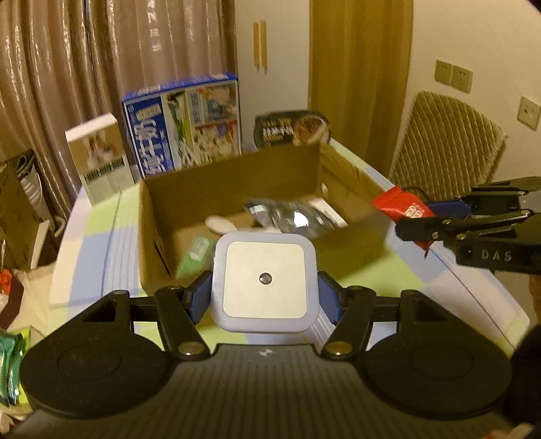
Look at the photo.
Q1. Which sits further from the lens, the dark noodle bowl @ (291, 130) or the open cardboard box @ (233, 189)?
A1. dark noodle bowl

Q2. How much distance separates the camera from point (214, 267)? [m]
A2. 0.137

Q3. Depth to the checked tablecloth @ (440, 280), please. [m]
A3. 0.340

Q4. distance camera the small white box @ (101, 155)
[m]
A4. 0.471

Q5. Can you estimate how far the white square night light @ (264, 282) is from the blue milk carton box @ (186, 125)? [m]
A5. 0.511

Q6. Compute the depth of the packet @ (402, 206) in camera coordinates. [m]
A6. 0.180

